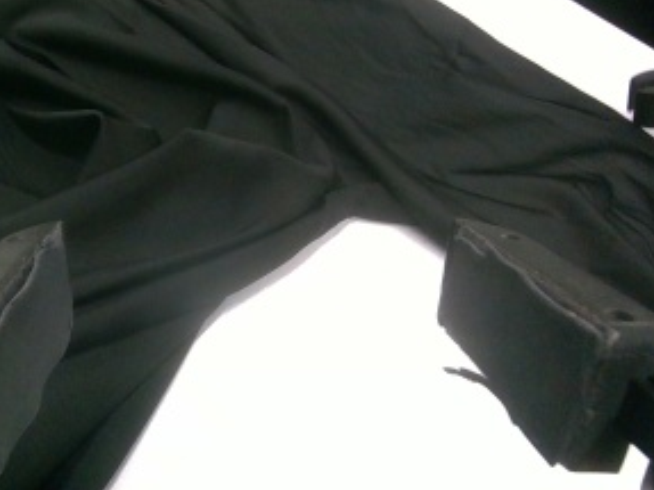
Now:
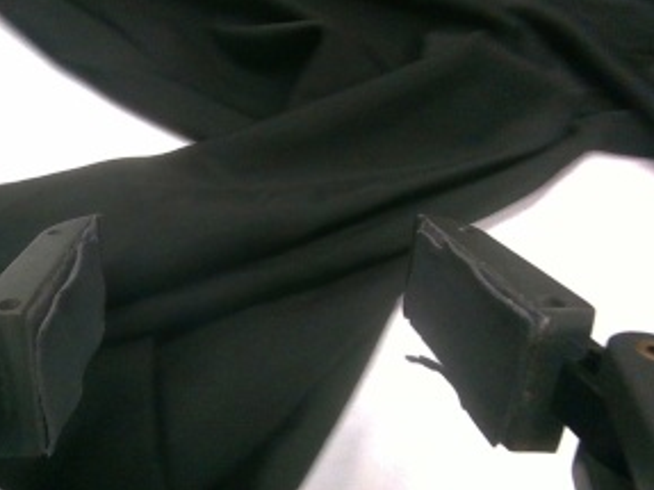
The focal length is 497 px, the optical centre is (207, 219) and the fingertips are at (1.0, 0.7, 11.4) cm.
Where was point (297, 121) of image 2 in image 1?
[77, 198]
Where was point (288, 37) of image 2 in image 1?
[73, 123]
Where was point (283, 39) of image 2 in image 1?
[70, 125]
